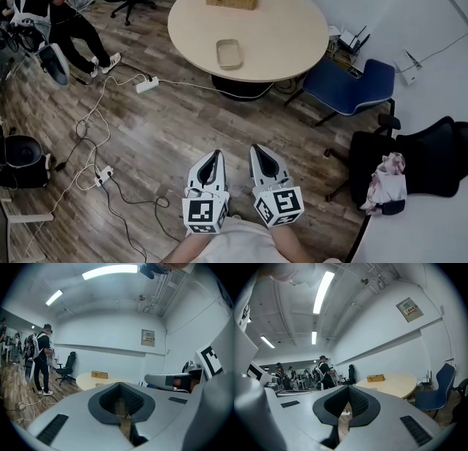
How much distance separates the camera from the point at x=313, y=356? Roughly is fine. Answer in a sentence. The point at x=313, y=356 sits about 3.4m away.
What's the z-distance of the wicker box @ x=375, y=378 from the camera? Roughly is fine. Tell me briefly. Roughly 0.9m.
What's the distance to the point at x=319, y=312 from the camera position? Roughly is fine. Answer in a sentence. Its depth is about 1.2m.
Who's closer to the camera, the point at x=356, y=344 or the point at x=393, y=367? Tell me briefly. The point at x=393, y=367.
